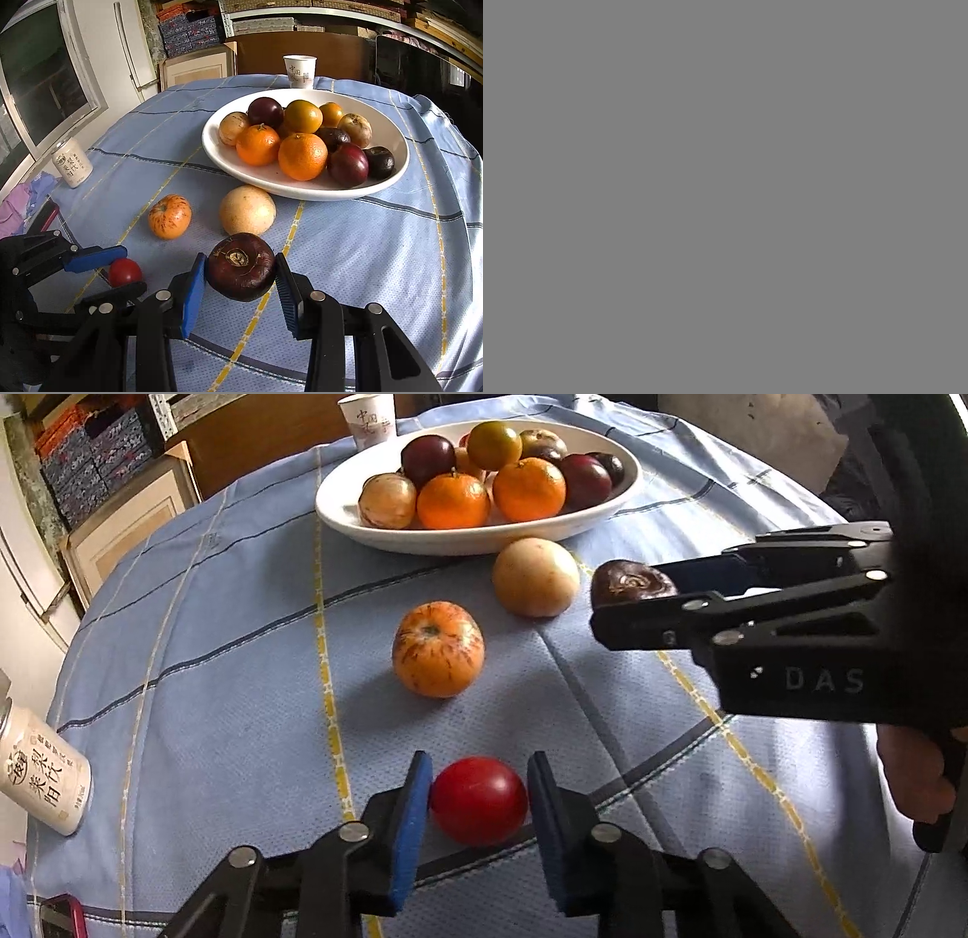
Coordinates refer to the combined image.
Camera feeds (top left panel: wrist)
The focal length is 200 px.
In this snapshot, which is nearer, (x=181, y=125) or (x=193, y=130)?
(x=193, y=130)

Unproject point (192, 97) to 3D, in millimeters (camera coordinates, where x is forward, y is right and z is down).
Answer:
(475, -129, -263)

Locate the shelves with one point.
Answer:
[305, 10]

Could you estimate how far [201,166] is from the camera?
245 mm

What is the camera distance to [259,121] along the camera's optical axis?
208 millimetres

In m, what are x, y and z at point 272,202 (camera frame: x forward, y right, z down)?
(0.161, 0.025, 0.005)

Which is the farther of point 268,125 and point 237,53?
point 237,53

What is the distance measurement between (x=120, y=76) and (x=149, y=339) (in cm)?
161.5

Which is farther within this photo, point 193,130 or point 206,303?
point 193,130

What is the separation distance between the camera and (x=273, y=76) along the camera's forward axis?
495 mm

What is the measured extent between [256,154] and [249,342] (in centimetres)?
16.4

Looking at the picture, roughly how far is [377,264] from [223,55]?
1392mm

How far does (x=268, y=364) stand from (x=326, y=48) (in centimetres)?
133.6

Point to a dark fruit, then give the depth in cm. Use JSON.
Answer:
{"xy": [241, 267], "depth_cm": 10.6}

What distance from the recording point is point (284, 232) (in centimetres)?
16.4

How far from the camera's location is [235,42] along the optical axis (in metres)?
1.01

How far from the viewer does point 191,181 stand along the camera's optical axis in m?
0.23

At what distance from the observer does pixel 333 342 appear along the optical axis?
4.7cm

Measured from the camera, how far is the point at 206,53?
1.12 m
